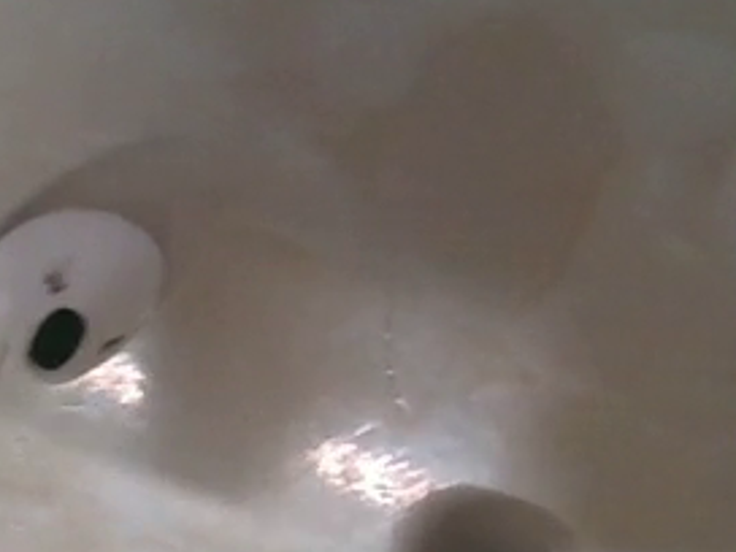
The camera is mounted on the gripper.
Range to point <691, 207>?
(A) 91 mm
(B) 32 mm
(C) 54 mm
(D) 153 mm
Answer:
A
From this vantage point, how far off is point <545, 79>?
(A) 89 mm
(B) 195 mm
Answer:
A
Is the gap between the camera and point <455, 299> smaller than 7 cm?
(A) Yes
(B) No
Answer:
B
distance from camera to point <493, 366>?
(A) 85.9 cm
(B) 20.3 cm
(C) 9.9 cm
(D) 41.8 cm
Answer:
C
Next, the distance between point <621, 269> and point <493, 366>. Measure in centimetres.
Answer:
1.4 cm.
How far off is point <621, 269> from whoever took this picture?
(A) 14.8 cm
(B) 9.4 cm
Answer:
B
